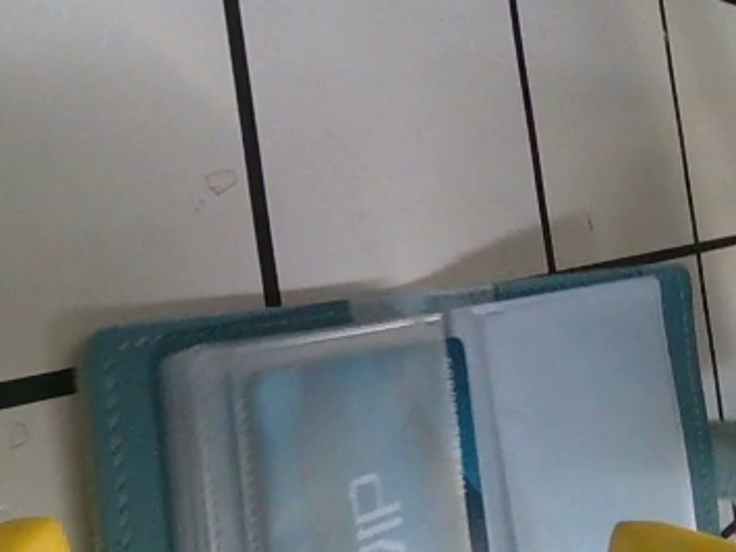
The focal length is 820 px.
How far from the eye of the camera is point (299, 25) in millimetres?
166

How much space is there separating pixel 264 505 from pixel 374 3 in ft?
0.366

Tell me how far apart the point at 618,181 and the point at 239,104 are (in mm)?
148

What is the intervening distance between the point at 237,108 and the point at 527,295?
0.077 metres

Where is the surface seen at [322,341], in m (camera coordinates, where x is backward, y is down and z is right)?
(-0.149, 0.012, -0.008)

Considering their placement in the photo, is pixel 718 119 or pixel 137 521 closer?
pixel 137 521

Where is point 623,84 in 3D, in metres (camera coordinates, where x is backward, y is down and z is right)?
(-0.269, -0.062, 0.083)

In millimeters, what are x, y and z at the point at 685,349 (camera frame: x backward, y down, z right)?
(-207, 18, 78)

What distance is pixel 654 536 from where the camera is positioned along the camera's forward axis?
0.086m

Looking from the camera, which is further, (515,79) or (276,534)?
(515,79)

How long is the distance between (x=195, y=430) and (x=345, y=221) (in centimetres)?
5.8

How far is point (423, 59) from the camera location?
0.195m

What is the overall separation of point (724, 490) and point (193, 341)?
152mm

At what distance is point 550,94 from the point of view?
23.6cm

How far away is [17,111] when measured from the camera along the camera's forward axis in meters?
0.122

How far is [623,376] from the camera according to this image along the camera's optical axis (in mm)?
195

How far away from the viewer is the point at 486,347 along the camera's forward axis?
0.174m

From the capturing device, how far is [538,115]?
0.755 ft

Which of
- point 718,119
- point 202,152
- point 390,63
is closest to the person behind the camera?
point 202,152

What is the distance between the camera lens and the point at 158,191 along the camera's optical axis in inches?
5.45

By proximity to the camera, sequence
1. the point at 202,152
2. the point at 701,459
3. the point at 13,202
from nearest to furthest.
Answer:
the point at 13,202 → the point at 202,152 → the point at 701,459

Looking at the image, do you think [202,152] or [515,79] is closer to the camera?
[202,152]
